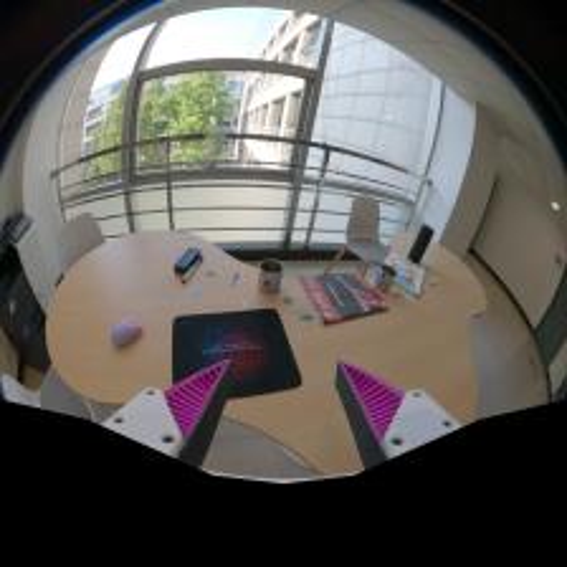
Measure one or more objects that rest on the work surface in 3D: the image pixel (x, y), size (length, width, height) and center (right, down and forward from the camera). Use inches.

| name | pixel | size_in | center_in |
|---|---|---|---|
| pink purple computer mouse | [125, 332] | [3.7, 2.2, 1.4] | [-15.9, 5.1, 17.8] |

